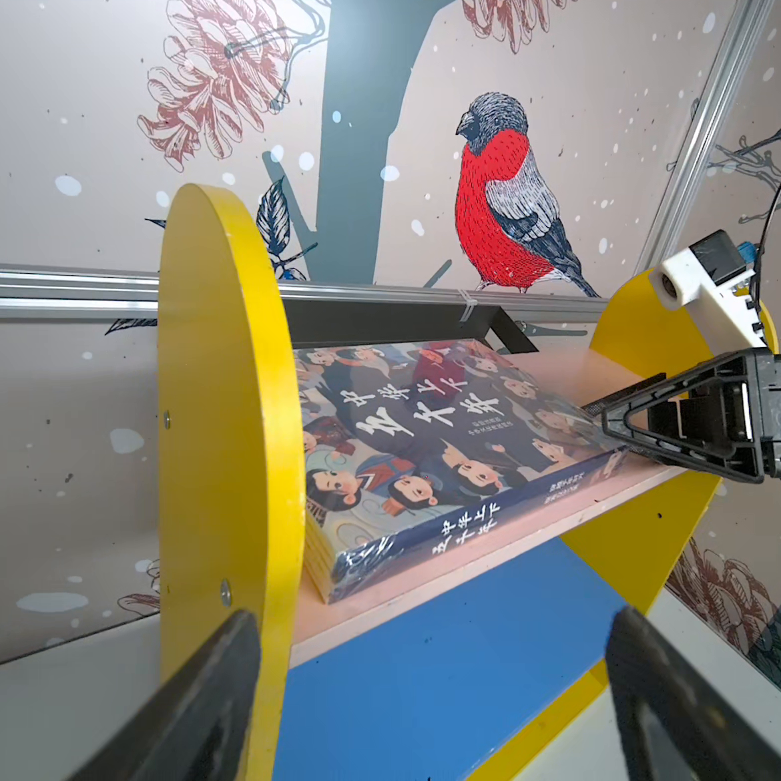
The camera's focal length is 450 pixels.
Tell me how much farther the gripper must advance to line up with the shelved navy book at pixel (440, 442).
Roughly 0.15m
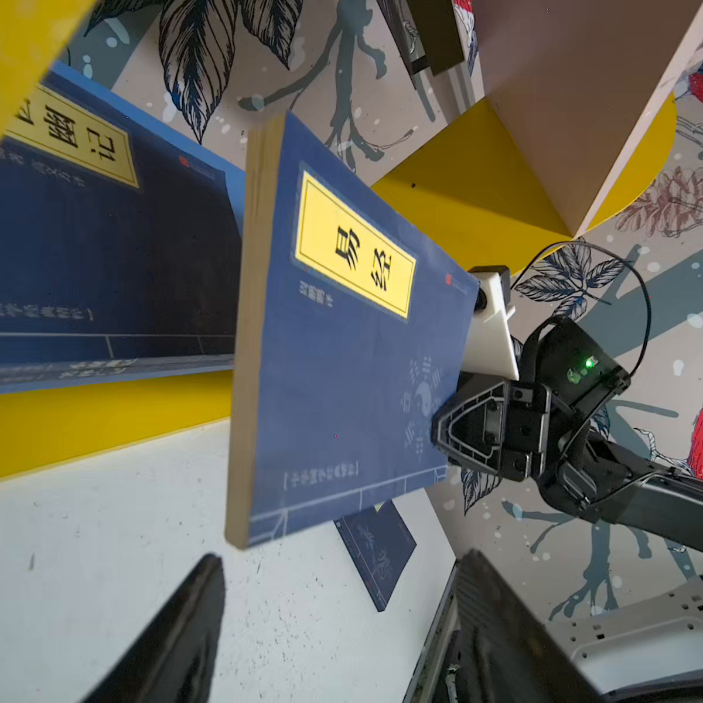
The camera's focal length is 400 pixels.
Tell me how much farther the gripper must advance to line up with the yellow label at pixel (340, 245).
Roughly 0.09m
